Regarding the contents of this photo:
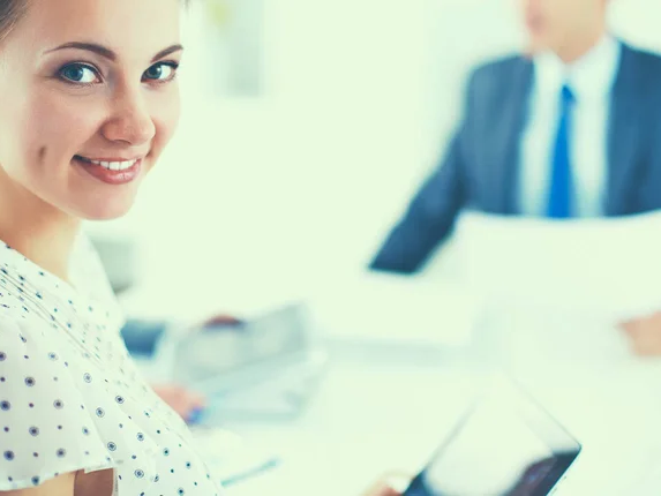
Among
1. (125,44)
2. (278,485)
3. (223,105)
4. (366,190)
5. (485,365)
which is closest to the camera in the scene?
(125,44)

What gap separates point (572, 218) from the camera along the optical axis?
122cm

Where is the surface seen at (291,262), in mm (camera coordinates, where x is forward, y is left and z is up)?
(1649, 81, -30)

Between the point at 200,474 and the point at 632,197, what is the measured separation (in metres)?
0.81

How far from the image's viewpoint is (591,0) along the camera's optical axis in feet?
3.74

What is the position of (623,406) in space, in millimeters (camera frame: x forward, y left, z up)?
(1016, -371, -201)

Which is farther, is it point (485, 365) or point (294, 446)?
point (485, 365)

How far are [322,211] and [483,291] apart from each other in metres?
0.40

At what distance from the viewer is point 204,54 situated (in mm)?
1761

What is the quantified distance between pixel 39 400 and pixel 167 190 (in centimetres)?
140

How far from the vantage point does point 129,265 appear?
2.09m

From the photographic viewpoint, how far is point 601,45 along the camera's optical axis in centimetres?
117

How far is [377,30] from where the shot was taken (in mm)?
1390

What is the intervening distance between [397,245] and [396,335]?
0.29 meters

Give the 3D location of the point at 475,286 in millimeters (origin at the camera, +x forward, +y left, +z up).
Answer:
(1322, -240, -64)

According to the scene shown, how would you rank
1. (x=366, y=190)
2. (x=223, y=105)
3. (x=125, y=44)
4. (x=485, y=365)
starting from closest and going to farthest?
1. (x=125, y=44)
2. (x=485, y=365)
3. (x=366, y=190)
4. (x=223, y=105)

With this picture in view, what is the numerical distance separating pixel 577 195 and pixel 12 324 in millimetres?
903

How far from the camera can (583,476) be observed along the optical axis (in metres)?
0.88

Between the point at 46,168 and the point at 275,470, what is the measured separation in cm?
44

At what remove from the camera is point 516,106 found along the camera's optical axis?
4.18 ft

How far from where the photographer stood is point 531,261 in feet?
3.99

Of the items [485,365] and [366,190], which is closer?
[485,365]
